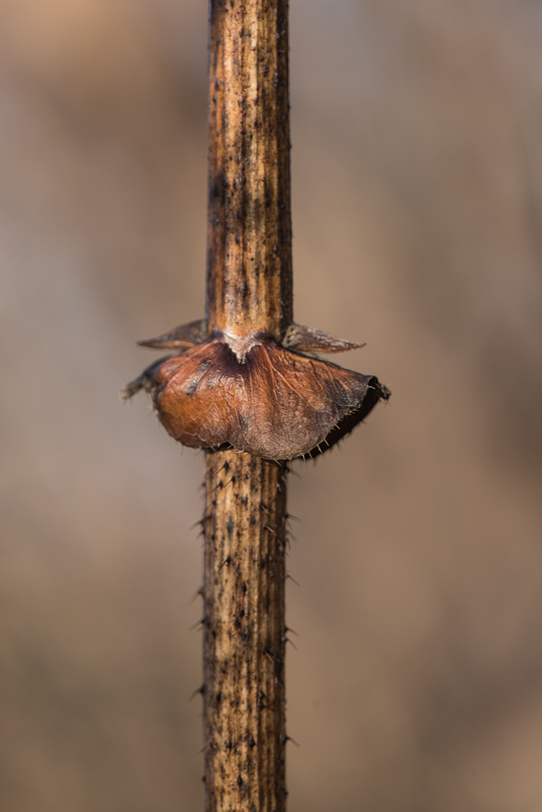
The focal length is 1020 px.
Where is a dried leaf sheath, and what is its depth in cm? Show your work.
Pixel: (258, 399)
Opposite edges: (152, 393), (385, 396)
Apparent size = sqrt((385 - 152)^2 + (396 - 393)^2) = 233 px
True size ≈ 1.6 cm
Distance = focal length * true size / apparent size = 1020 * 1.6 / 233 = 7.0 cm
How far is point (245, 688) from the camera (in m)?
0.07
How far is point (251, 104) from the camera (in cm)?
7.1
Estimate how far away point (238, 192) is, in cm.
7.2
